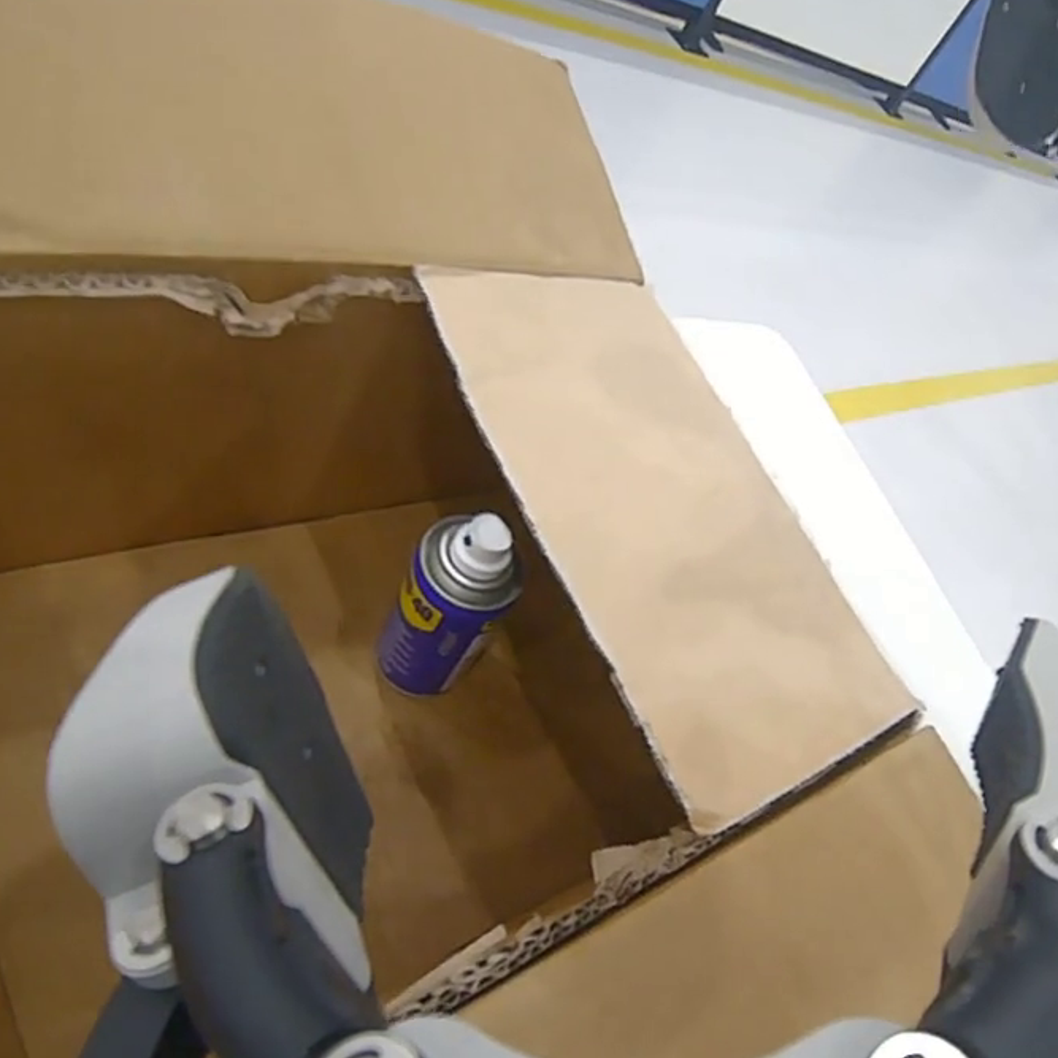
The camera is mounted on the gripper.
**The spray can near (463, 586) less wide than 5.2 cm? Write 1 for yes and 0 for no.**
1

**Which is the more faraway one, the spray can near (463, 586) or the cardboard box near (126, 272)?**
spray can

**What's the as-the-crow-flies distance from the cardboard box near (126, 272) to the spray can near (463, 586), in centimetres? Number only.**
14.9

